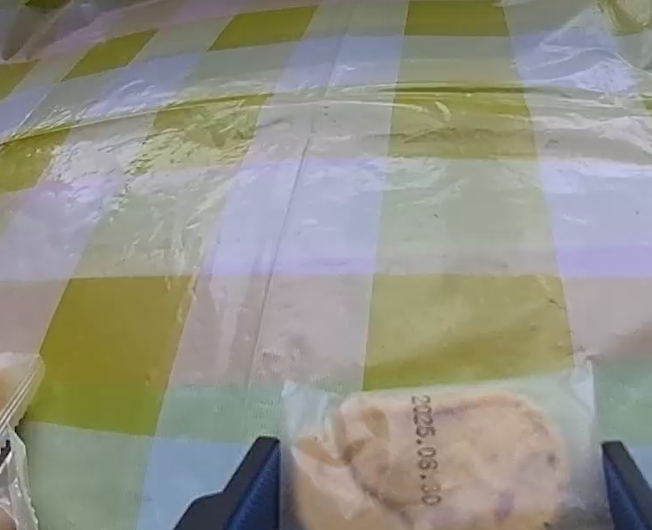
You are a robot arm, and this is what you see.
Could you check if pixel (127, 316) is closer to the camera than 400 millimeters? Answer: Yes.
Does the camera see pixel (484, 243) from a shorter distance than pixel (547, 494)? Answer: No.
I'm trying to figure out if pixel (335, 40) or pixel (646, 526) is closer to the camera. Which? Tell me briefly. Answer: Comparing how far pixel (335, 40) and pixel (646, 526) are from the camera, the nearer is pixel (646, 526).
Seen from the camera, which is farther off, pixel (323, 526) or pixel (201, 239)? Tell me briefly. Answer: Of pixel (323, 526) and pixel (201, 239), the one with the larger depth is pixel (201, 239).
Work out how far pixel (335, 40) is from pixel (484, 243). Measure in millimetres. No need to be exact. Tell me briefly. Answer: Going straight from pixel (335, 40) to pixel (484, 243) covers 164 millimeters.
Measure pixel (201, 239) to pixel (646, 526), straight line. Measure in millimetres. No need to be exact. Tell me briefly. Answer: The Euclidean distance from pixel (201, 239) to pixel (646, 526) measures 155 millimeters.
